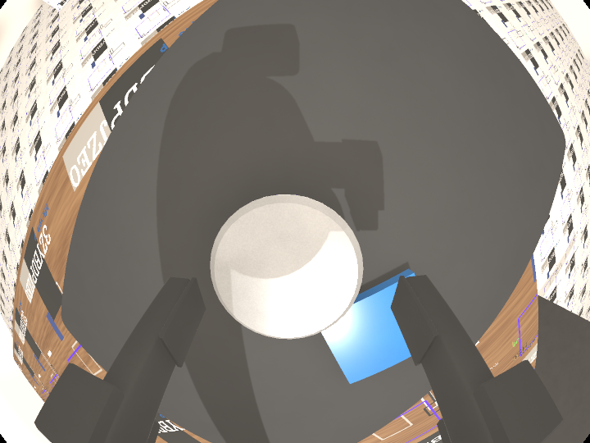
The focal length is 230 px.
1. What's the distance to the can at x=286, y=267 from the camera position?
11.4 cm.
2. Is it the case that the spot at x=353, y=275 is closer to the camera than the spot at x=206, y=267?
Yes.
3. please estimate depth for the spot at x=336, y=57
13.2 cm.
4. From the camera's point of view, is the tile at x=369, y=333 more than 24 cm away?
No.
5. How far off is the spot at x=458, y=312 from whoever took this picture?
15.4 cm.
